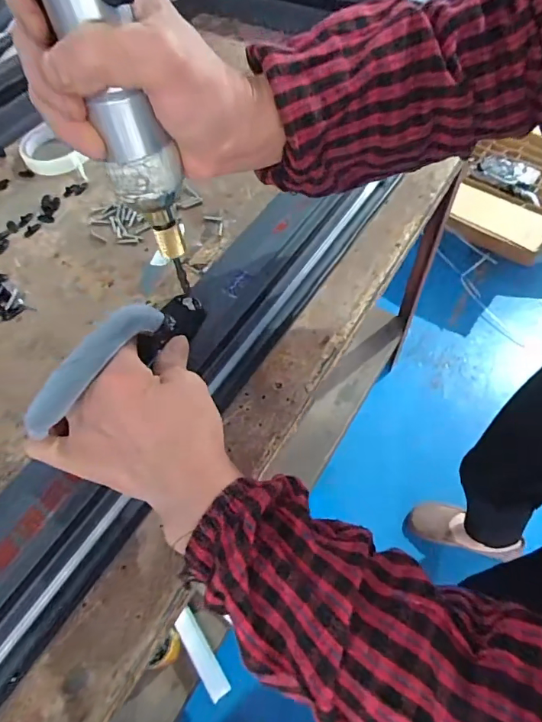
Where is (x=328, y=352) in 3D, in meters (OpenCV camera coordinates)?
(0.055, -0.008, 0.417)

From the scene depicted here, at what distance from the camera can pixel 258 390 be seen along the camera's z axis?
15.75 inches

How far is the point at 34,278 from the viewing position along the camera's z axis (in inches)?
18.89

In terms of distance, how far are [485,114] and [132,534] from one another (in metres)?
0.39

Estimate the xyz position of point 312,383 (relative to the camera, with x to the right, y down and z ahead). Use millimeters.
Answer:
(38, 21, 403)

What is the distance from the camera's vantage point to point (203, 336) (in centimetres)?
35.1

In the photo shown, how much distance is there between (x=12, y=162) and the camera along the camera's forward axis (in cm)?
58.2

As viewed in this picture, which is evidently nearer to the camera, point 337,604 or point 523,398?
point 337,604

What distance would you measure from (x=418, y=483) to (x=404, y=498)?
0.06m

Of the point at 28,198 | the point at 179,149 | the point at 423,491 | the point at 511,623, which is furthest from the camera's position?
the point at 423,491

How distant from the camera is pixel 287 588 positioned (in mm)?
217

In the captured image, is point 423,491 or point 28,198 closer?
point 28,198

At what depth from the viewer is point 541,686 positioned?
176 millimetres

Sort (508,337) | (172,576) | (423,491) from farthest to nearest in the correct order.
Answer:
1. (508,337)
2. (423,491)
3. (172,576)

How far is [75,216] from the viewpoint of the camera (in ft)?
1.71

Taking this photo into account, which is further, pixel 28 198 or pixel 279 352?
pixel 28 198

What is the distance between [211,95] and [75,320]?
300mm

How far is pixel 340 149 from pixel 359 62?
0.154 ft

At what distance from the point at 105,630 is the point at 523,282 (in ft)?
5.08

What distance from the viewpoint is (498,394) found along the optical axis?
1.23m

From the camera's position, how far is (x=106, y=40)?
18.7 cm

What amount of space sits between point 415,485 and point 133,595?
965 mm

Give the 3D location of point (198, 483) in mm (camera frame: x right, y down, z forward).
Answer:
(-42, 71, 256)
